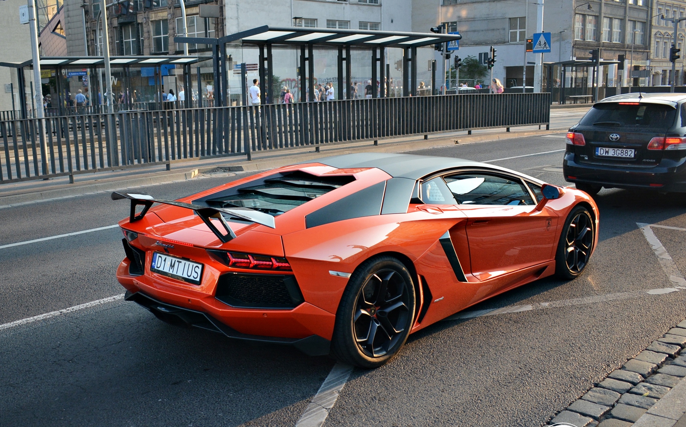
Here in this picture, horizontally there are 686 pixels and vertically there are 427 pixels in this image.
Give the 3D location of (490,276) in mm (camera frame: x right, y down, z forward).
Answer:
(1121, 478, 5156)

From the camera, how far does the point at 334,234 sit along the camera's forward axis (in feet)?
13.4

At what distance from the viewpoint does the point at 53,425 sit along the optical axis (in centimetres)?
360

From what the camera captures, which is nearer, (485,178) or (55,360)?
(55,360)

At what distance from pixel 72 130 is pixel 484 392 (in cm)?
1091

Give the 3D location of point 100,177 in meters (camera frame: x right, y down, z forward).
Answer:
(-5.00, -0.73, 13.69)

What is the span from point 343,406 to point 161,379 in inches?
46.8

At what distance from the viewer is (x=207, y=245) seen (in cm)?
395

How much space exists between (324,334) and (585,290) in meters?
3.02

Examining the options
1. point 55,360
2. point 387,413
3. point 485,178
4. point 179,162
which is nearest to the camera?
point 387,413

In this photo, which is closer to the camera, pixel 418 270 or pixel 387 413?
pixel 387 413

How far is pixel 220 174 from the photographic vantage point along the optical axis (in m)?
14.2

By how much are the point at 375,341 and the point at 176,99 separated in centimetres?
3685

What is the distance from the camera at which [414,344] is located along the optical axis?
4.80 meters

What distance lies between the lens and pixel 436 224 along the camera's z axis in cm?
463

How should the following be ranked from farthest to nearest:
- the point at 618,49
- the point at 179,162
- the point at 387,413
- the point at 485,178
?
the point at 618,49 → the point at 179,162 → the point at 485,178 → the point at 387,413

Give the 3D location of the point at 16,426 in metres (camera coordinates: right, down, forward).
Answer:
(-1.78, 1.16, 3.58)

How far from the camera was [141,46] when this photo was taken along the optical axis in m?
56.1

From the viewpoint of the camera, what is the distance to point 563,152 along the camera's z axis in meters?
17.1

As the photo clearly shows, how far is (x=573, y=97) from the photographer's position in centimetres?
5261

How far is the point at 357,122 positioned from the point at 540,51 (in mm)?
15035

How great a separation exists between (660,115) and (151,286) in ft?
25.8
